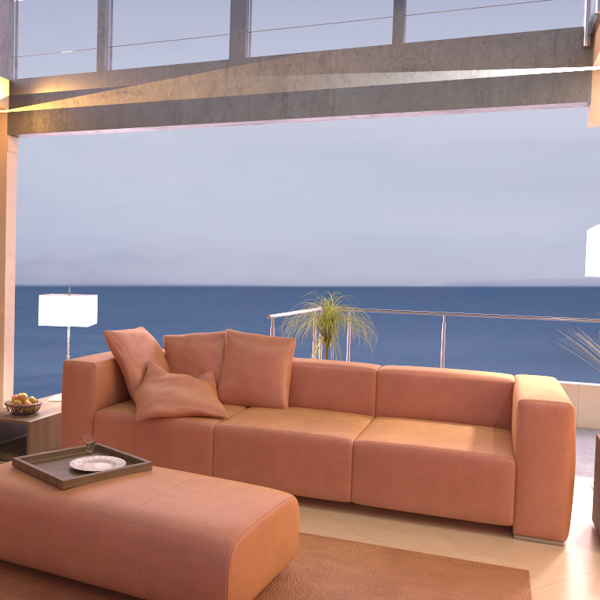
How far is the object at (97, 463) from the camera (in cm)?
297.2
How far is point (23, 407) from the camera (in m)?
4.413
